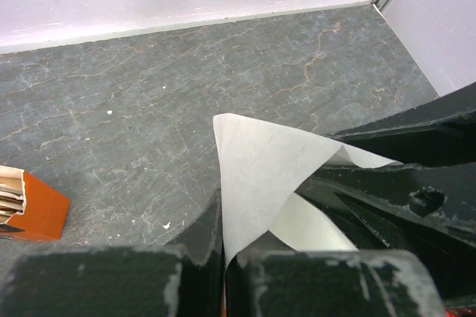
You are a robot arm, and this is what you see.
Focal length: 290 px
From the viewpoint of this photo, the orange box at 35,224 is 29.9 centimeters away.
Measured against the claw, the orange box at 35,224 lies left.
